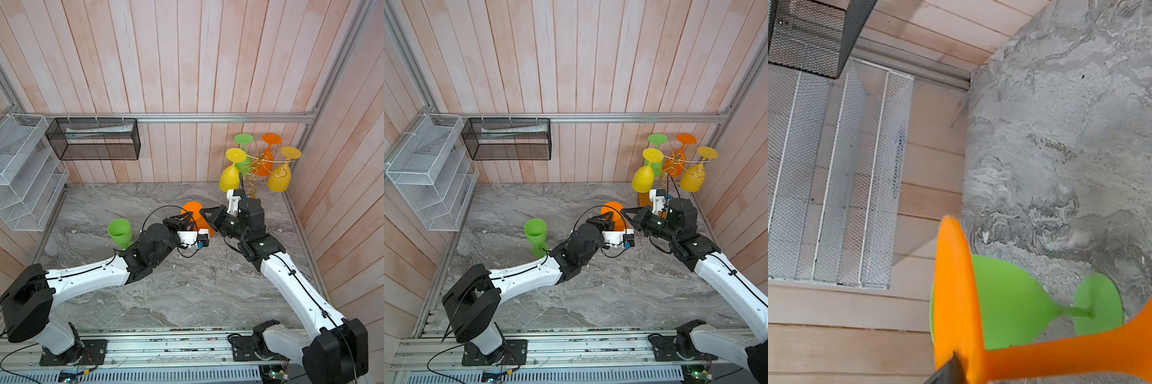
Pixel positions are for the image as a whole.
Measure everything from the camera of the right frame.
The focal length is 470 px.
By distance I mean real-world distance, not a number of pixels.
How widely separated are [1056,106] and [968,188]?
26.5 centimetres

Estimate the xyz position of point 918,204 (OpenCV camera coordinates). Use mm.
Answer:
(-77, 19, 877)

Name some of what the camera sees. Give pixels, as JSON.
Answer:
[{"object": "green glass", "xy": [1010, 300]}]

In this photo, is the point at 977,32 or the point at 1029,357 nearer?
the point at 1029,357

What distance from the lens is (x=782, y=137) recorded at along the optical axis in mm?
715

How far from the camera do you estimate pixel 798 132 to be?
72.7cm

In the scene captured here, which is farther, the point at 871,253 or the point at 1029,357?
the point at 871,253

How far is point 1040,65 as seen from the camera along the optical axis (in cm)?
65.2

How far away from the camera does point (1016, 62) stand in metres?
0.72

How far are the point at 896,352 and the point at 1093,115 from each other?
0.52 metres

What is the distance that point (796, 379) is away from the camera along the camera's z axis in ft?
2.48

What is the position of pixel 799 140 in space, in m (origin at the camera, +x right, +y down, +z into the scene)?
(-0.246, -0.078, 0.725)

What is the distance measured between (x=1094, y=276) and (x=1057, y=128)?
18.9 cm

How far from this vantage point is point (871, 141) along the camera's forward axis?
2.493 feet

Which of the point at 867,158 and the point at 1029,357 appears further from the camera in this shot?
the point at 867,158

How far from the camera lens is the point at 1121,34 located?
0.50 meters

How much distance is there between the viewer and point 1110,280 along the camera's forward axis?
46.5 centimetres

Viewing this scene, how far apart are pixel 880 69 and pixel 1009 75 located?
20.7cm
